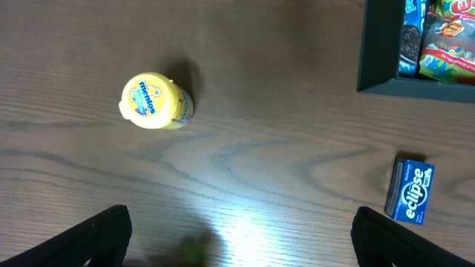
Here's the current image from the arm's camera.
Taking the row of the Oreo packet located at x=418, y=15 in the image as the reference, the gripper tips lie below it.
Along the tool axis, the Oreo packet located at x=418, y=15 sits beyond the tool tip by 9.1 inches.
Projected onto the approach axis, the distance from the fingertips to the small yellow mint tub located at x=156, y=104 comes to 5.9 inches.
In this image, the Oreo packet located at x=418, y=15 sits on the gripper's right.
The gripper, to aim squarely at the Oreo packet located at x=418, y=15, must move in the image up.
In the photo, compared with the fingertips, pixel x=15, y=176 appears higher.
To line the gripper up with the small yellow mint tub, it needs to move 3.1 inches left.
